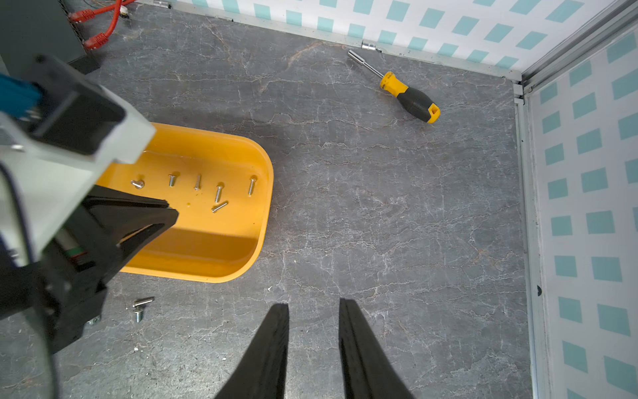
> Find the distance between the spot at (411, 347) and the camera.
31.4 cm.
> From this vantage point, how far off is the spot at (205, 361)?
28.7 cm.
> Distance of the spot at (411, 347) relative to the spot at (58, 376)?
44.8 cm.
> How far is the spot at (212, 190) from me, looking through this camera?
33.2 cm.
